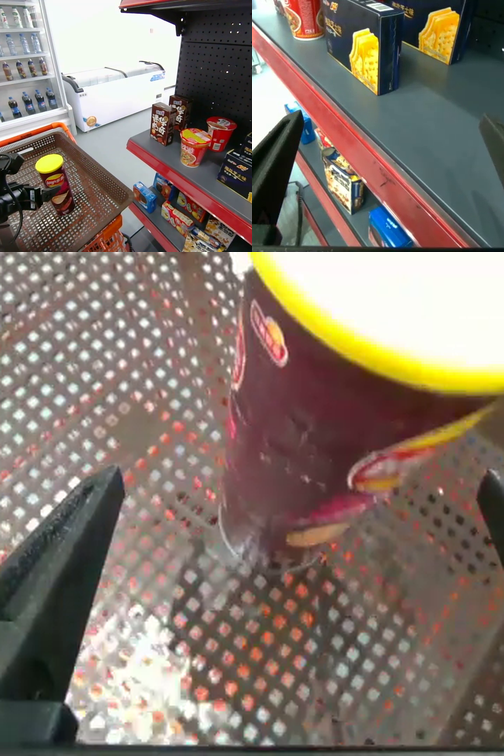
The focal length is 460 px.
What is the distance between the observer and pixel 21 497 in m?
0.268

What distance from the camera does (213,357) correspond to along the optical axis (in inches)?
11.99

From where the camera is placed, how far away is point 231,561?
0.882ft

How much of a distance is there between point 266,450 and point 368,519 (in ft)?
0.523

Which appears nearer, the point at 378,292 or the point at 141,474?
the point at 378,292

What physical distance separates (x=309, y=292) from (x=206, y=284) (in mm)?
271

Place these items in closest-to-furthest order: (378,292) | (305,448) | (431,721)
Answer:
(378,292) < (305,448) < (431,721)

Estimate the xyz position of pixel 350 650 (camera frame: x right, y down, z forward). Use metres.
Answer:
(0.056, 0.083, 0.261)

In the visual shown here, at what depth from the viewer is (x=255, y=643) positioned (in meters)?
0.257

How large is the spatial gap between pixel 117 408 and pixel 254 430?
0.598 feet

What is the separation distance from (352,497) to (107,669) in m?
0.176

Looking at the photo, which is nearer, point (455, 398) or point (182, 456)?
point (455, 398)

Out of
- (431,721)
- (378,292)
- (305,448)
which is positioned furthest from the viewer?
(431,721)

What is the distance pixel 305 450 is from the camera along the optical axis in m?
0.116

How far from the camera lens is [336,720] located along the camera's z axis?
24.8cm

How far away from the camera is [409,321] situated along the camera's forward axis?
0.075 metres

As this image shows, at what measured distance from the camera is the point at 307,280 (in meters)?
0.076

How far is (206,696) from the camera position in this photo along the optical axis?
0.808 ft

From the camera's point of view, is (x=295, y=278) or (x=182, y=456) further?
(x=182, y=456)

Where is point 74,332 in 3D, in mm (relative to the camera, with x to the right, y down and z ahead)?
(-111, -108, 297)

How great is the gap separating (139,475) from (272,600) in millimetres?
107

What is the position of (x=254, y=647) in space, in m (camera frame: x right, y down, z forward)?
(0.001, 0.079, 0.256)

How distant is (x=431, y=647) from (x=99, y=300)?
0.297 metres
